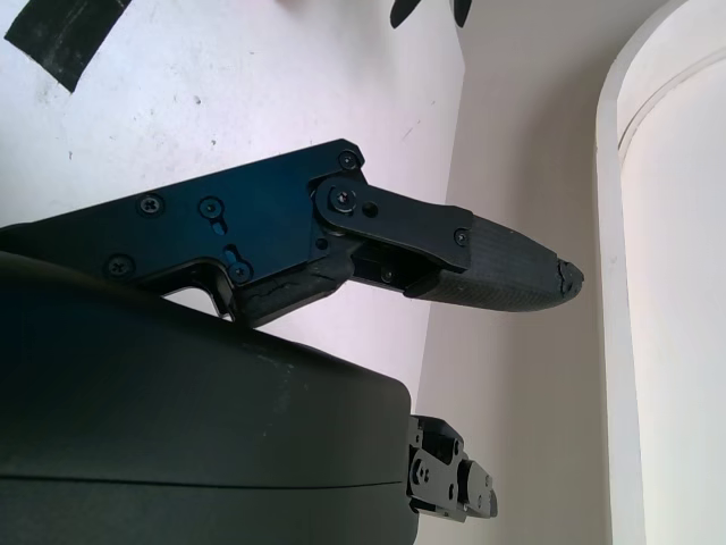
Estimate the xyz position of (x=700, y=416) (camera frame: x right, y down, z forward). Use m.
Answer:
(0.535, 0.232, 0.719)

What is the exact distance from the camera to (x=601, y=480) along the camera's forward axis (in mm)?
661

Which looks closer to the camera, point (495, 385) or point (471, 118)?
point (495, 385)

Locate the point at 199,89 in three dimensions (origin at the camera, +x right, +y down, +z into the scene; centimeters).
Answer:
(-10.8, -11.5, 27.7)

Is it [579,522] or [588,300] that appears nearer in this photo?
[579,522]

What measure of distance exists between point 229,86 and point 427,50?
53.3 centimetres

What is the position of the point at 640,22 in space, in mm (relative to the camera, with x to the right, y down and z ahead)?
(661, -620, 1089)

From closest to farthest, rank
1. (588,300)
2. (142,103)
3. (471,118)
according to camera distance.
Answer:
(142,103) < (588,300) < (471,118)

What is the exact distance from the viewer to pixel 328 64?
428 mm

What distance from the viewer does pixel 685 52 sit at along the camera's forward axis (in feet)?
3.358

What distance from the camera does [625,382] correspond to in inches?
25.17

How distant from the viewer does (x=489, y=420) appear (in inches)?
29.03

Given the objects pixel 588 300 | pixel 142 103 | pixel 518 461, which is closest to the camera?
pixel 142 103

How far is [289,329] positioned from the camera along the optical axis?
1.237 ft

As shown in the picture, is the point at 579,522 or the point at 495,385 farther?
the point at 495,385

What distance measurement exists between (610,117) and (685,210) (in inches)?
9.71

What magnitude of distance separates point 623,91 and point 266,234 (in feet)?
3.561

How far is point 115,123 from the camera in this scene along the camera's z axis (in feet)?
0.740

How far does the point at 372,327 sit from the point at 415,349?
18.1 centimetres

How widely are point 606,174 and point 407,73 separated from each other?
439 millimetres

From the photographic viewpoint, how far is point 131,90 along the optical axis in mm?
234

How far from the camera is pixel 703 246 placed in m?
0.855

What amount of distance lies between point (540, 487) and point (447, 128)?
0.655m
